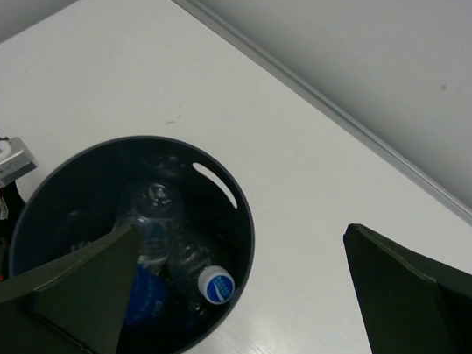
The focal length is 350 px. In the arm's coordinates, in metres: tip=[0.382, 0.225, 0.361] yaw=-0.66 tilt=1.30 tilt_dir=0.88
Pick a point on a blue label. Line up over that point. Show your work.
Blue label: pixel (221, 286)
Going straight down, the gripper lands at: (225, 291)
Error right in the picture ~ -0.004 m
Error up in the picture ~ 0.004 m
Picture right, in the arm's axes = (cos(yaw), sin(yaw)) = (cos(-0.66), sin(-0.66)) = (0.790, -0.613)
Picture up, in the arm's axes = (-sin(yaw), cos(yaw)) = (0.613, 0.790)
Move = error right * picture right + error up * picture up = -0.004 * (0.790, -0.613) + 0.004 * (0.613, 0.790) = (-0.001, 0.006) m
New position = tip + move = (0.382, 0.225) + (-0.001, 0.006) = (0.381, 0.231) m
Length of the move = sqrt((-0.001)**2 + 0.006**2) = 0.006 m
Lined up already (within 0.02 m)? 0.006 < 0.02, so yes
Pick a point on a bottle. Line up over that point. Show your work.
Bottle: pixel (198, 263)
Going straight down, the gripper lands at: (225, 291)
Error right in the picture ~ -0.027 m
Error up in the picture ~ 0.032 m
Picture right, in the arm's axes = (cos(yaw), sin(yaw)) = (cos(-0.66), sin(-0.66)) = (0.790, -0.613)
Picture up, in the arm's axes = (-sin(yaw), cos(yaw)) = (0.613, 0.790)
Move = error right * picture right + error up * picture up = -0.027 * (0.790, -0.613) + 0.032 * (0.613, 0.790) = (-0.002, 0.042) m
New position = tip + move = (0.382, 0.225) + (-0.002, 0.042) = (0.380, 0.267) m
Length of the move = sqrt((-0.002)**2 + 0.042**2) = 0.042 m
Lined up already (within 0.02 m)? 0.042 >= 0.02, so no
